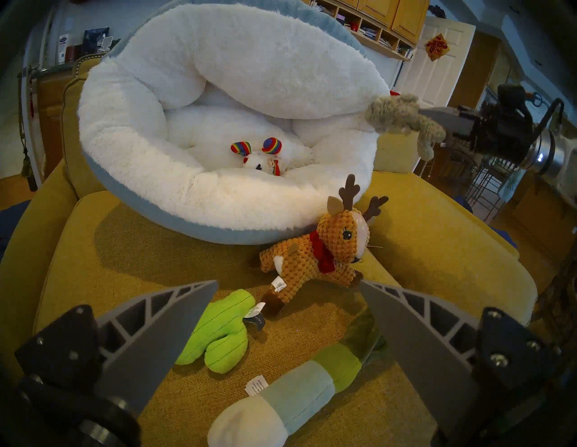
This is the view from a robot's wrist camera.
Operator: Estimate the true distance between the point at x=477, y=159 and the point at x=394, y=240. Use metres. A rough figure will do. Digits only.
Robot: 3.07
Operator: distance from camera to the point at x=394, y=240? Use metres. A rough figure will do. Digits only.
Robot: 0.48
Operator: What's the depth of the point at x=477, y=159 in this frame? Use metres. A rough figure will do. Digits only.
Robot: 2.43
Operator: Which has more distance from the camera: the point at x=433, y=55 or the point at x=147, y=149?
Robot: point at x=433, y=55
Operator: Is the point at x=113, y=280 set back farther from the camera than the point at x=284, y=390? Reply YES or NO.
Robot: YES
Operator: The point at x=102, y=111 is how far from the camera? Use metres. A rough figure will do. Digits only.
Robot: 0.23
